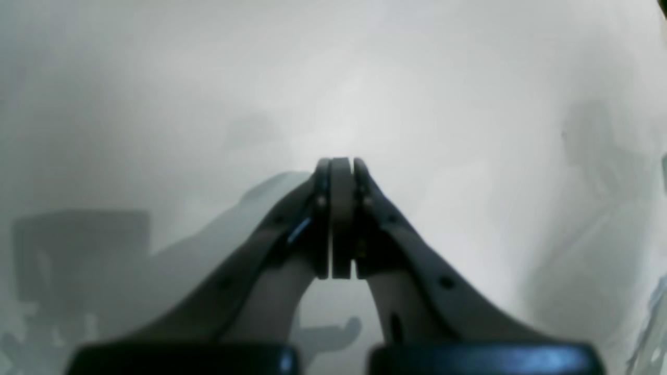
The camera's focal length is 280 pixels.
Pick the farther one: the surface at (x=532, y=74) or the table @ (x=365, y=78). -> the surface at (x=532, y=74)
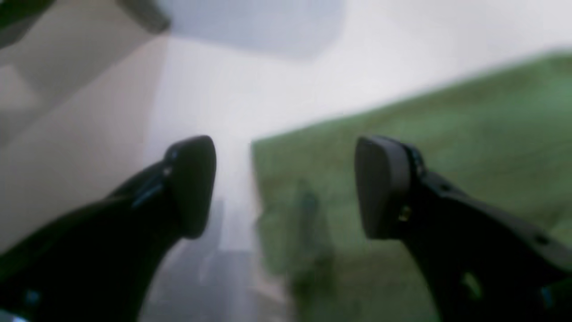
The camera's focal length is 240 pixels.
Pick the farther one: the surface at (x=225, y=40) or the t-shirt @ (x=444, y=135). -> the surface at (x=225, y=40)
